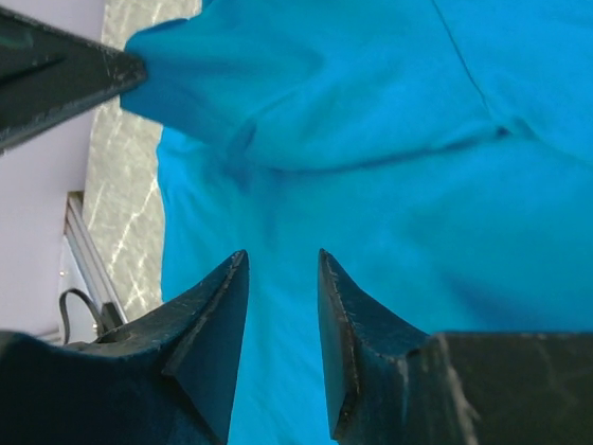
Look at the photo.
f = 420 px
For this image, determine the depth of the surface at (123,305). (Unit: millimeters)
It's 463 mm away.
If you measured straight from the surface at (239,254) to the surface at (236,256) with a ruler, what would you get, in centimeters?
About 0.4 cm.
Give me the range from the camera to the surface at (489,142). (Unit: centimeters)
14.2 cm from the camera.
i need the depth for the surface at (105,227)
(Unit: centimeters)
Somewhere near 48.5 cm.
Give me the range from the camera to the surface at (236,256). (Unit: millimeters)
Roughly 140 mm from the viewpoint.
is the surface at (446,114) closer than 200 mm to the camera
yep
